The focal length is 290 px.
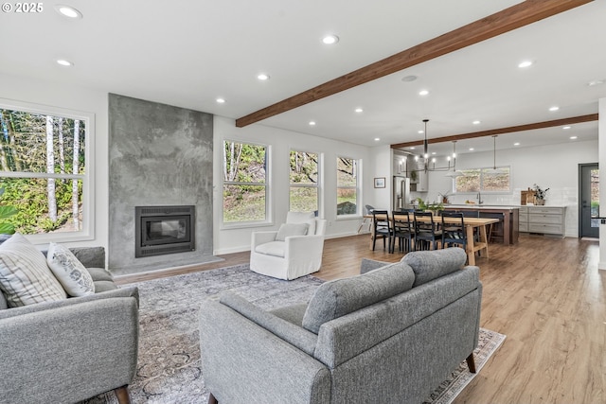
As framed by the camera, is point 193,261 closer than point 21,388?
No

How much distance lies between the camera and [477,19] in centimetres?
245

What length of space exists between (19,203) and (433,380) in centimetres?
515

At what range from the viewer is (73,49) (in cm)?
304

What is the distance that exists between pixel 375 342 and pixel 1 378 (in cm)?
152

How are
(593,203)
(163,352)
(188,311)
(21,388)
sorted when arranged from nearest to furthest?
(21,388) < (163,352) < (188,311) < (593,203)

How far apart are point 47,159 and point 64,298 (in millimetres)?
3441

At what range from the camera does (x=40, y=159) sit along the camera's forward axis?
13.1 ft

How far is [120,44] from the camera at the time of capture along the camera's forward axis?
2920mm

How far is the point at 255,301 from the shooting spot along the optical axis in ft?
10.3

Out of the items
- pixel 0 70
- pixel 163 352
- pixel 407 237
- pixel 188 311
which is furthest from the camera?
pixel 407 237

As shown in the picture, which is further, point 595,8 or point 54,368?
point 595,8

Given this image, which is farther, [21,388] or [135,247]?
[135,247]

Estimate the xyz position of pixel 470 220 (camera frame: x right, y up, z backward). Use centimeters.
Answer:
(288, -33, -496)

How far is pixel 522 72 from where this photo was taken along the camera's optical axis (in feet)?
11.5

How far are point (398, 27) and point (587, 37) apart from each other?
1855mm

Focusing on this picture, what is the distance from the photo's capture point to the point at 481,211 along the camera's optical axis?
23.5 feet

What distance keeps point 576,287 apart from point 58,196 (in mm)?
7050

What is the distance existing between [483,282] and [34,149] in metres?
6.33

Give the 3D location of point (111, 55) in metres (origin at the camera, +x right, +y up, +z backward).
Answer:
(-2.09, 1.60, -3.14)

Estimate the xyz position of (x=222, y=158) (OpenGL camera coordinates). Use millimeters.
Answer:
(-1574, 857, -5672)

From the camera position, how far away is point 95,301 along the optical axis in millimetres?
1446

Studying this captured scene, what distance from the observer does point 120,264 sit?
4504 mm
